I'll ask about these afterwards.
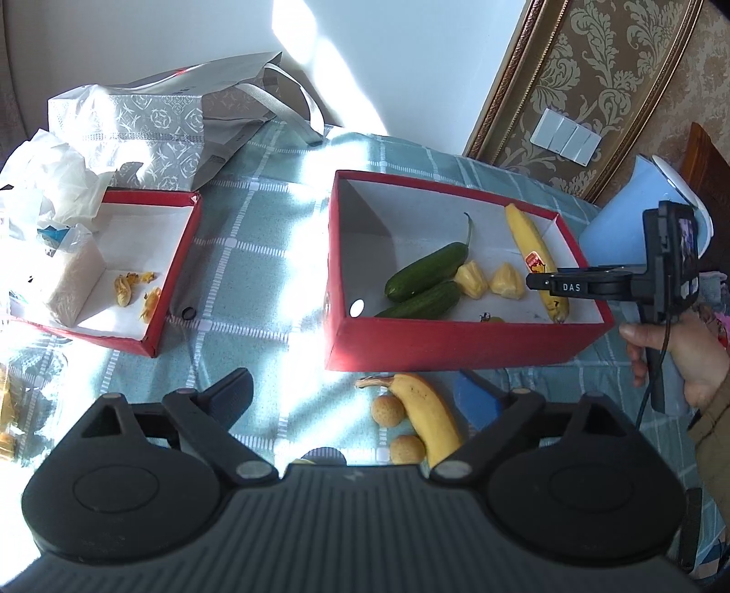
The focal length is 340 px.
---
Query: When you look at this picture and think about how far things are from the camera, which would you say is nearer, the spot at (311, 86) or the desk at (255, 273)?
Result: desk at (255, 273)
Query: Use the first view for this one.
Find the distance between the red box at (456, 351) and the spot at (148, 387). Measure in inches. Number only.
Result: 11.1
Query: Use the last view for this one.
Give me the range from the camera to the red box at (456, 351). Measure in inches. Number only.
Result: 11.5
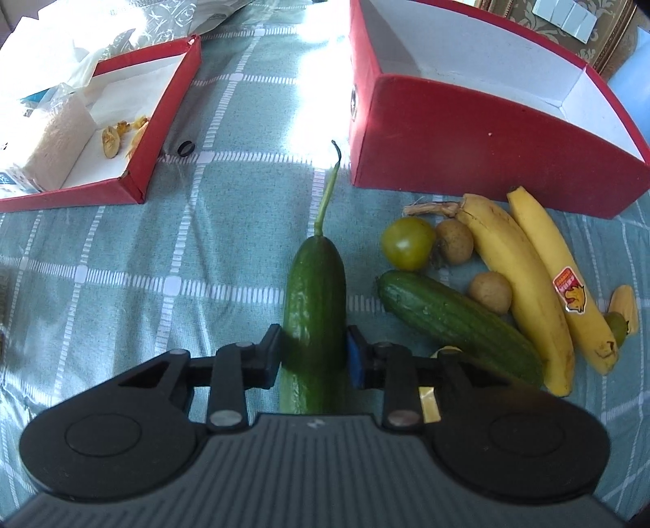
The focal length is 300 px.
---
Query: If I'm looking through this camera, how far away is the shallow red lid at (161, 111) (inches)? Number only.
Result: 8.0
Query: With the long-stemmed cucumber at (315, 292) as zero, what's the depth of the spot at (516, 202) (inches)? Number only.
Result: 1.5
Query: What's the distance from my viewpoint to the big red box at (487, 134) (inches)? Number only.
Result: 5.7
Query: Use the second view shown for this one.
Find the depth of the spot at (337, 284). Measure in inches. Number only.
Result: 5.7
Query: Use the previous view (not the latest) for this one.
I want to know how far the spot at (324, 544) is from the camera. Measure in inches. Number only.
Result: 1.6
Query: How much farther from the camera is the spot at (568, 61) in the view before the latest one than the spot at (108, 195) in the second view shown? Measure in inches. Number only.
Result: 10.3
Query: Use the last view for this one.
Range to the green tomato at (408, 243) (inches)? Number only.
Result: 6.5
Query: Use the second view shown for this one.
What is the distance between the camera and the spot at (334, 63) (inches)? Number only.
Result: 10.5
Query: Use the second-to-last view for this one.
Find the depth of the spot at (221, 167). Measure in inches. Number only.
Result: 16.5
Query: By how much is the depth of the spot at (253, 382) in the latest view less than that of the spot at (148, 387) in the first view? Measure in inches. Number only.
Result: 6.3
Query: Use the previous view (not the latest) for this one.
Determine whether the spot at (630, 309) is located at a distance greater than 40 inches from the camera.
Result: No
